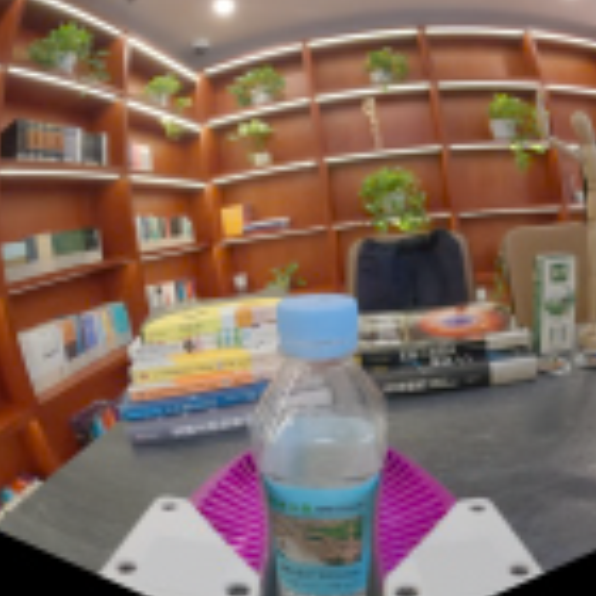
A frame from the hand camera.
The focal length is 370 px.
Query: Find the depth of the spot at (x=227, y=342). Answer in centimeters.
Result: 43.9
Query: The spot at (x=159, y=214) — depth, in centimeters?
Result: 229.4
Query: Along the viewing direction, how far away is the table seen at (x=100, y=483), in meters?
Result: 0.279
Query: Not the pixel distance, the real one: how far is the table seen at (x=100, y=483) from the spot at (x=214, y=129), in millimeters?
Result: 2635
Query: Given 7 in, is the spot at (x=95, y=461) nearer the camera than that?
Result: No.
